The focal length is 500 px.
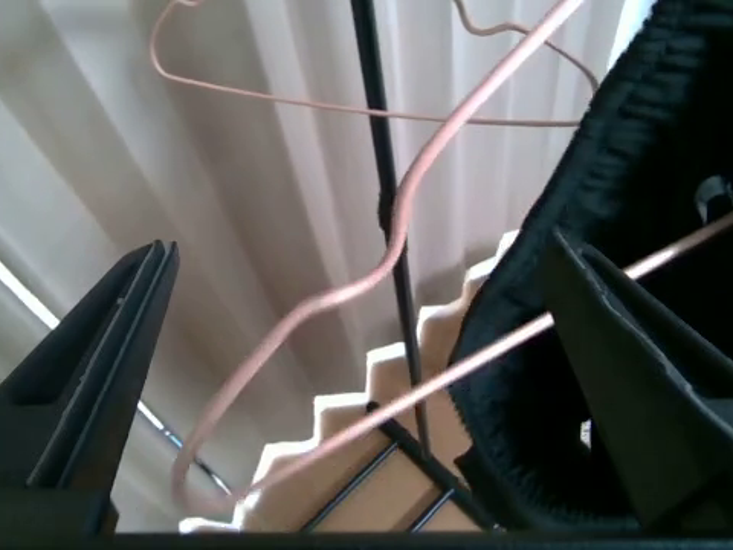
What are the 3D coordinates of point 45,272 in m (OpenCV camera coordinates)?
(-0.419, -0.003, 0.608)

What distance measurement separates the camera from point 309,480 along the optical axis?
1222 millimetres

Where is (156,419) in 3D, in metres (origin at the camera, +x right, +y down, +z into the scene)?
(-0.376, 0.259, 0.854)

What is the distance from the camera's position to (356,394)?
131.5 cm

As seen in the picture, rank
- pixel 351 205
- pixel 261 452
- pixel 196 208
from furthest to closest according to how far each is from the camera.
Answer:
pixel 261 452
pixel 351 205
pixel 196 208

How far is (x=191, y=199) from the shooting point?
0.715 m

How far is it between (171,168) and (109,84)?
0.454 ft

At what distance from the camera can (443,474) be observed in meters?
1.166

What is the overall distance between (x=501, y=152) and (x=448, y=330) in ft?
1.723

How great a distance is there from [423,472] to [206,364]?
595 mm

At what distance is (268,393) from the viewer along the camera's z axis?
109.4 cm

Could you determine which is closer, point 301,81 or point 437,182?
point 301,81

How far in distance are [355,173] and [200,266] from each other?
334 mm

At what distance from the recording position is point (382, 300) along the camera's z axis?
3.934 feet

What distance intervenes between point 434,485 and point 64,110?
3.475 feet

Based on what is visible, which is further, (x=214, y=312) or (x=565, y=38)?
(x=565, y=38)

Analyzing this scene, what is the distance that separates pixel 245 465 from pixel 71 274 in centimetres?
69.3

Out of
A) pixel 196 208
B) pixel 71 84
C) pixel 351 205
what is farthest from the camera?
pixel 351 205

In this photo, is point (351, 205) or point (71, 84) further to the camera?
point (351, 205)

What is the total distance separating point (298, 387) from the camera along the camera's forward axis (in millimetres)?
1185

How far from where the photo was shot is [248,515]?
3.874 feet

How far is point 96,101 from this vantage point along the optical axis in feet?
1.808

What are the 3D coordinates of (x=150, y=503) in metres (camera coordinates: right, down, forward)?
(-0.448, 0.475, 0.985)
